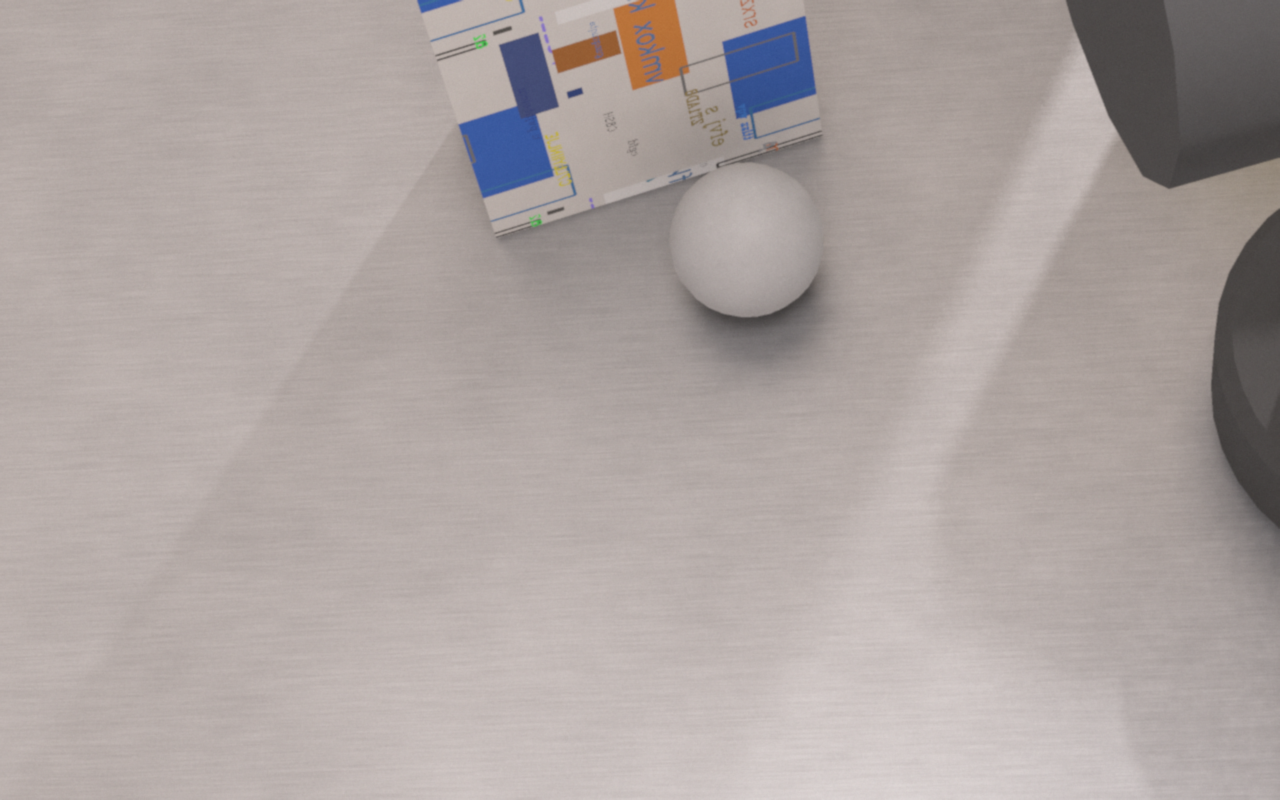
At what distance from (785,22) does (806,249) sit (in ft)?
0.189

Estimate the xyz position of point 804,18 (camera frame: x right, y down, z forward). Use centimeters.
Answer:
(4.2, -9.6, 80.1)

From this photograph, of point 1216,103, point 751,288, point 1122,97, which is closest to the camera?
point 1216,103

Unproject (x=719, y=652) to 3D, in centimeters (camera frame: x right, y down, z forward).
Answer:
(2.0, 6.3, 78.9)

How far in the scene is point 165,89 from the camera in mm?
886

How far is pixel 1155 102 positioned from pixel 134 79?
0.502 m

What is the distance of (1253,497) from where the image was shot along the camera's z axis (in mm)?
783

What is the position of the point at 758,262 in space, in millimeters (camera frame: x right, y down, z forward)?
(30, -35, 799)

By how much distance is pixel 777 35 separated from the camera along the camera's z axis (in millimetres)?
804

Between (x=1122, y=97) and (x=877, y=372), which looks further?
(x=877, y=372)

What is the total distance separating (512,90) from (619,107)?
0.110ft

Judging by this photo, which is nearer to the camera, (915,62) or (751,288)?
(751,288)

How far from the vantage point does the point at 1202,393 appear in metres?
0.804

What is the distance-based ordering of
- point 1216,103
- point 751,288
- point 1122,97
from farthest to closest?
point 751,288
point 1122,97
point 1216,103

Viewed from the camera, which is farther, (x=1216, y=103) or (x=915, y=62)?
(x=915, y=62)

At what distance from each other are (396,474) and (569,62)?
11.8 cm

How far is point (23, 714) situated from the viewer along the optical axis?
2.642ft

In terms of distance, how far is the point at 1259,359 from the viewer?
2.519ft

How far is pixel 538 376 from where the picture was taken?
2.724ft

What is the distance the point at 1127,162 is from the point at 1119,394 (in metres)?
0.069

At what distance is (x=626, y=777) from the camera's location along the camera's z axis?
0.777 metres

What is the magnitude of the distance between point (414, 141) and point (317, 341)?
0.065 meters

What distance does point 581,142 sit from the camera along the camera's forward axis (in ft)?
2.695
